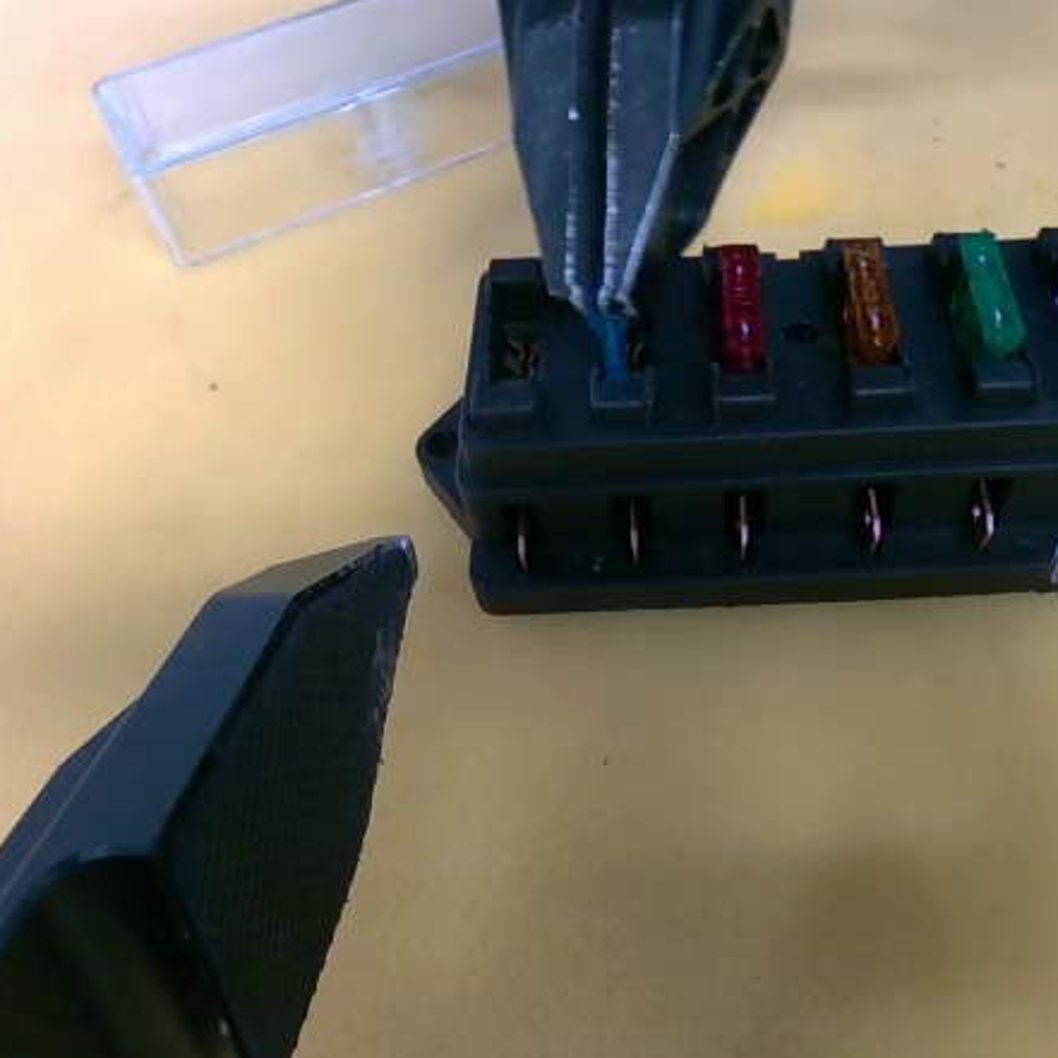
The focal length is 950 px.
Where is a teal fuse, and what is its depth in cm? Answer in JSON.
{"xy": [989, 327], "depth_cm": 12.5}
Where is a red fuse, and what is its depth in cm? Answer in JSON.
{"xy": [744, 327], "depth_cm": 12.7}
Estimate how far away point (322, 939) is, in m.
0.077
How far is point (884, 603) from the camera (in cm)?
13.8
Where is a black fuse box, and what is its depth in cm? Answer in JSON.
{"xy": [819, 473], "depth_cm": 12.7}
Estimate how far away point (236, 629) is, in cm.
7.1
